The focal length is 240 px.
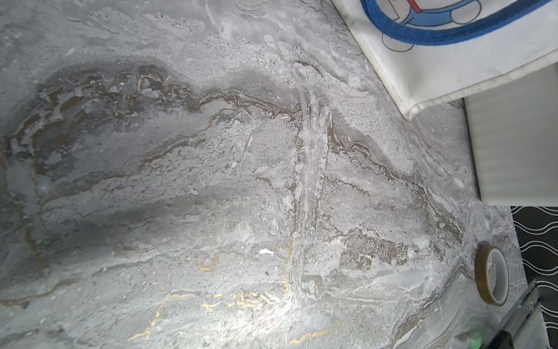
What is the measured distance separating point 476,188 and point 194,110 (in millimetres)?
477

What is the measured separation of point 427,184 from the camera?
1.113 ft

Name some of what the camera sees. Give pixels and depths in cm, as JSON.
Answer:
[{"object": "tape roll", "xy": [492, 275], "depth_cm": 42.3}]

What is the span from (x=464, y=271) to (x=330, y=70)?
0.380 metres

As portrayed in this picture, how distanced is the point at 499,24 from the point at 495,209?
388 mm

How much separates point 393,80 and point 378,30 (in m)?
0.058

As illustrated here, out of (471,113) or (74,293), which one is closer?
(74,293)

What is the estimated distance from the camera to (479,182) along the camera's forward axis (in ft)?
1.328

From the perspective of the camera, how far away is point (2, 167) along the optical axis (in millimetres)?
136

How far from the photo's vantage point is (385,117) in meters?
0.296

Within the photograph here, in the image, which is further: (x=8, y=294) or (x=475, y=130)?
(x=475, y=130)

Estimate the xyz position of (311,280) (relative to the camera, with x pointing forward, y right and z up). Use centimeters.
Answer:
(23.8, 3.3, -10.0)

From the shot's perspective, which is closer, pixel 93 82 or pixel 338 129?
pixel 93 82

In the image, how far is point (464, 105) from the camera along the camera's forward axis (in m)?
0.399

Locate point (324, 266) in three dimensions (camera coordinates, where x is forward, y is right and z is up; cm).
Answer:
(24.8, 4.8, -9.1)

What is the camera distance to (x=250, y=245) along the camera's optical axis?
0.678 ft

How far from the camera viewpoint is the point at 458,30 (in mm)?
218

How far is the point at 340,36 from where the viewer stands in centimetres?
25.9
